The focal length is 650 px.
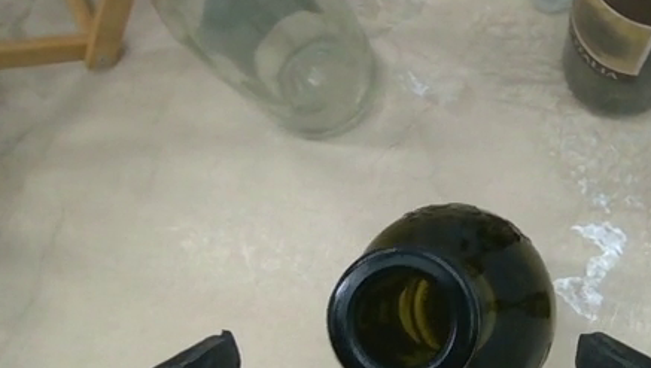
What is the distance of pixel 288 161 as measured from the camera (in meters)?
0.450

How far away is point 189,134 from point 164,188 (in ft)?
0.136

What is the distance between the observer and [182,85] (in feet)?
1.589

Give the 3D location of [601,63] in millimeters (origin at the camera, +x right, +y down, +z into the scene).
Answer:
(142, -62, 317)

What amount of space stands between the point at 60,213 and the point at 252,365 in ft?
0.596

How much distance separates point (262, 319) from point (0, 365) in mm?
194

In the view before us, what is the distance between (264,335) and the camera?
17.04 inches

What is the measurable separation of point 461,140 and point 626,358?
316mm

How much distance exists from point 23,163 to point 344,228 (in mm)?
250

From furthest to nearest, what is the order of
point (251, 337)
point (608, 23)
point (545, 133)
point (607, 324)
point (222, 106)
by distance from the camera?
point (222, 106) > point (251, 337) > point (545, 133) > point (607, 324) > point (608, 23)

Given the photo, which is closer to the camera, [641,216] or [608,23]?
[608,23]

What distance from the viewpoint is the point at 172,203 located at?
0.469 metres

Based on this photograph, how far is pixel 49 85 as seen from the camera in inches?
20.28

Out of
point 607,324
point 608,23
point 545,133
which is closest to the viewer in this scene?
point 608,23

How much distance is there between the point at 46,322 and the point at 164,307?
0.089 m

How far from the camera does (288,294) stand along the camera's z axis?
43.3 cm

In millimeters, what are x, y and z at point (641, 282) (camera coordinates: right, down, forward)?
(192, 60, 371)

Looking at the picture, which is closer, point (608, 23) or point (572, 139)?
point (608, 23)

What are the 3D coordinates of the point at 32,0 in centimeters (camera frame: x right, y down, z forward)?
(-22.5, -14.2, 53.5)

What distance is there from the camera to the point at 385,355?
4.85 inches

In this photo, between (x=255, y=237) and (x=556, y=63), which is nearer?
(x=556, y=63)

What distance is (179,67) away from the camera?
1.599 ft

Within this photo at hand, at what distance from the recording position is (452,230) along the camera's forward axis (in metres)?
0.205
